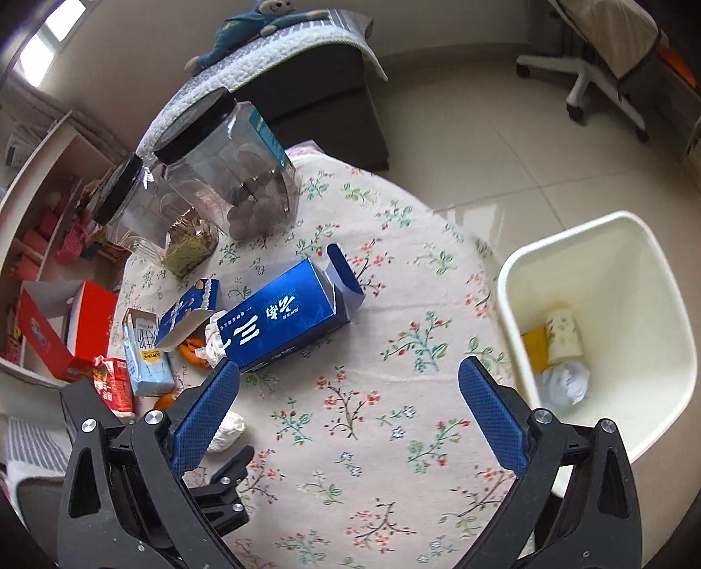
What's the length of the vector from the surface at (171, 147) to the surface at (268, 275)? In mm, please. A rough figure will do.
Roughly 161 millimeters.
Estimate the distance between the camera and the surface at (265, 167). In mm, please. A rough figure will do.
About 241 millimeters.
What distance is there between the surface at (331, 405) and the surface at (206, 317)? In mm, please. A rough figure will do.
My estimate is 154 millimeters.
